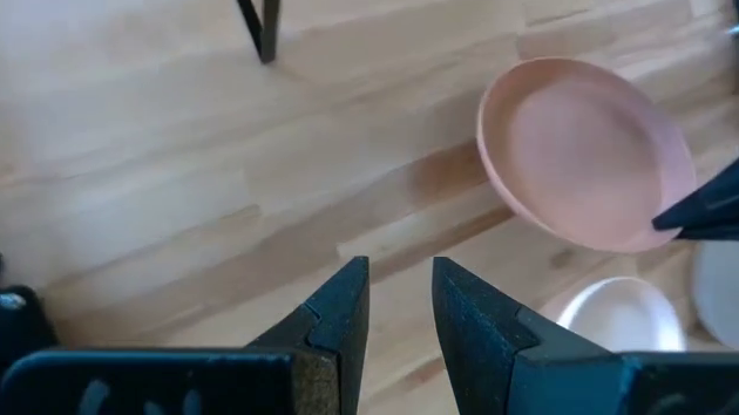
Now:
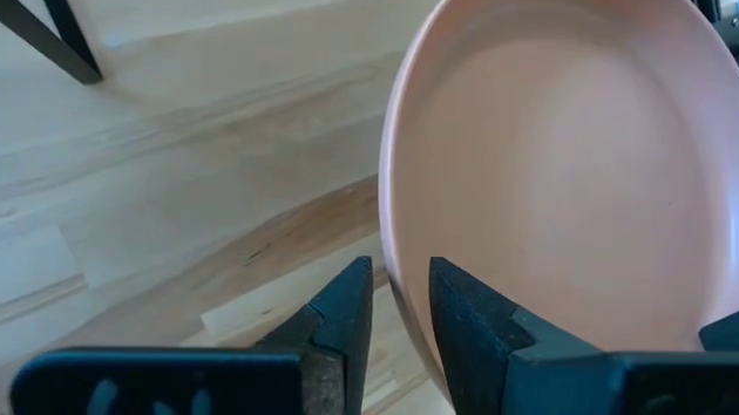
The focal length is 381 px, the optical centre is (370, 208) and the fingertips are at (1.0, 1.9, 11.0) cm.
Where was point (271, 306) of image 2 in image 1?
[388, 244]
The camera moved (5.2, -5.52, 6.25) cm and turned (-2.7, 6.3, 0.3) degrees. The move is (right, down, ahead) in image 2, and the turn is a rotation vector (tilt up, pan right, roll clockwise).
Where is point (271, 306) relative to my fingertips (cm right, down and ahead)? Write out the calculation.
Match in image 1: (388, 244)
Lens distortion: small
Corrected for the turn = (388, 244) rotated by (2.7, -6.3, -0.3) degrees = (346, 226)
Disparity in y = 226 - 306 = -80 px
Pixels from centre = 226 - 208 = 18 px
Depth = (focal length * move down - pixels from centre * move ahead) / disparity = (381 * (-5.52) - 18 * 6.25) / (-80) = (-2103.12 - 112.5) / (-80) = -2215.62 / (-80) = 27.7 cm
Right of the camera = (x - centre x) * depth / focal length = (271 - 370) * 27.7 / 381 = -7.2 cm
Down from the camera = (y - centre y) * depth / focal length = (306 - 208) * 27.7 / 381 = 7.1 cm
From the fingertips = (right, down, depth) - fingertips = (-7.2, 7.1, 27.7) - (1.0, 1.9, 11.0) = (-8.2, 5.2, 16.7) cm
Between the fingers? no
